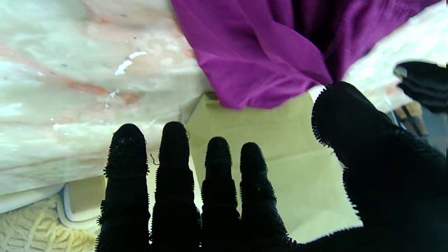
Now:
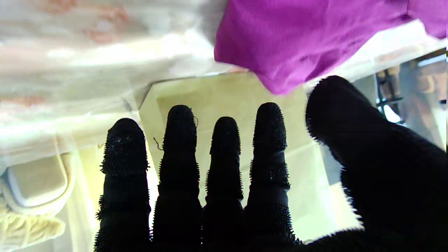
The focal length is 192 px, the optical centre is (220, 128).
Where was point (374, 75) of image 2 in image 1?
[392, 111]
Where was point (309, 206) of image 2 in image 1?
[331, 204]
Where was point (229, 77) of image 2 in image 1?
hidden
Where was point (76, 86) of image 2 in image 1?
[160, 91]
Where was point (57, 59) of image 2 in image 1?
[163, 67]
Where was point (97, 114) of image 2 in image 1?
[158, 122]
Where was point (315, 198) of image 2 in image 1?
[336, 198]
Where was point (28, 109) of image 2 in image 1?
[125, 108]
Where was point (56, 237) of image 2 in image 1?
out of view
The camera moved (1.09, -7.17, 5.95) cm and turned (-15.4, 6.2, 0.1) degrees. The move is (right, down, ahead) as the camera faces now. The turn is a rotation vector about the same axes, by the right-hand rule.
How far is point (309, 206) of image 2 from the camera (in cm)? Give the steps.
Match in image 1: (331, 204)
Lens distortion: small
Corrected for the turn = (331, 204) rotated by (15.4, -6.2, -0.1) degrees = (299, 146)
Shift in y = 146 - 206 = -60 px
Pixels from centre = 146 - 128 = 18 px
Depth = (focal length · move down - pixels from centre · move ahead) / shift = (192 · (-7.17) - 18 · 5.95) / (-60) = (-1376.64 - 107.1) / (-60) = -1483.74 / (-60) = 24.7 cm
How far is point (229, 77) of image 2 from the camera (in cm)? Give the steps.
Match in image 1: hidden, so can't triangulate
Depth by eye ≈ 21.7 cm
